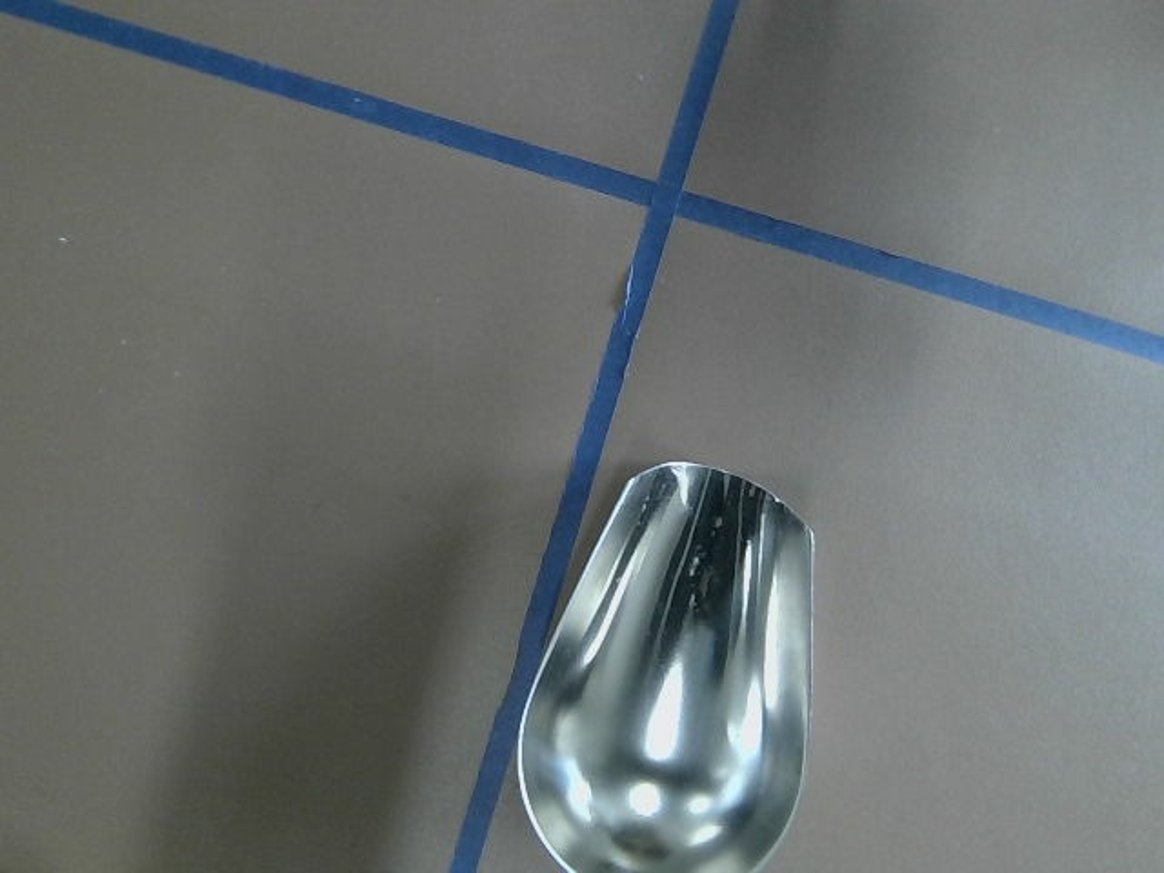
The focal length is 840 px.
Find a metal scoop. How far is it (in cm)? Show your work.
Pixel: (673, 692)
Edges: (541, 667), (812, 667)
Apparent size = 812 - 541 = 271 px
Actual size ≈ 9.9 cm
Depth = focal length × actual size / apparent size = 840 × 9.9 / 271 = 30.7 cm
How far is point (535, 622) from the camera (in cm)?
32.2
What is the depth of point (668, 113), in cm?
32.2
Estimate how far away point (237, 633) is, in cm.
31.9
